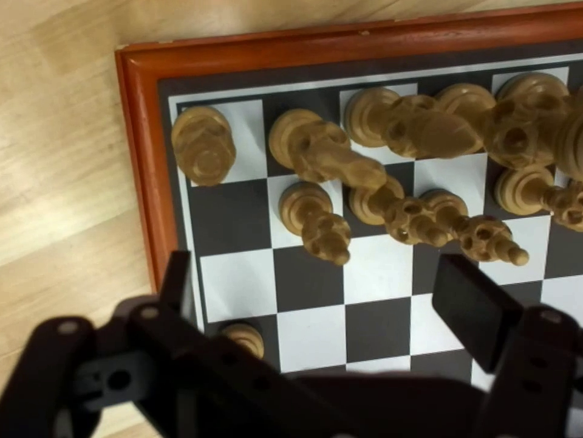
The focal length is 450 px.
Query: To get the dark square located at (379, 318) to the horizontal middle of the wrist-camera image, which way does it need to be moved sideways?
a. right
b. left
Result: b. left
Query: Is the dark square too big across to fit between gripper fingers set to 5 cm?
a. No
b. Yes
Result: a. No
